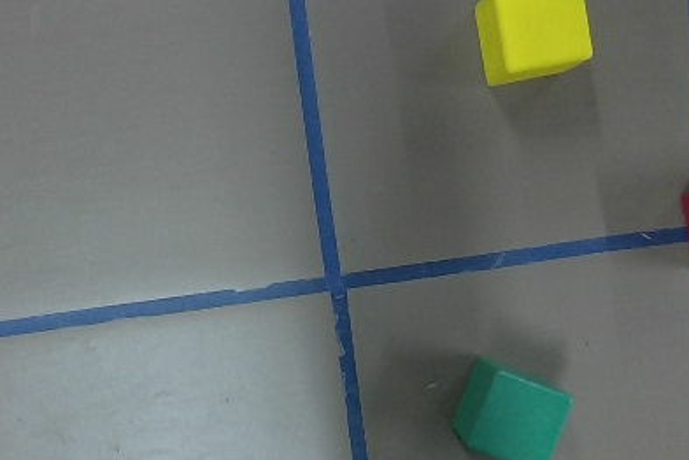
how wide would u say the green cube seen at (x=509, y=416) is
I'd say 6.0 cm.
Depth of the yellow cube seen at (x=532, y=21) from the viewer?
44.4 cm from the camera.
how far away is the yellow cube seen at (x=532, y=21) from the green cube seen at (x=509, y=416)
roughly 21.7 cm
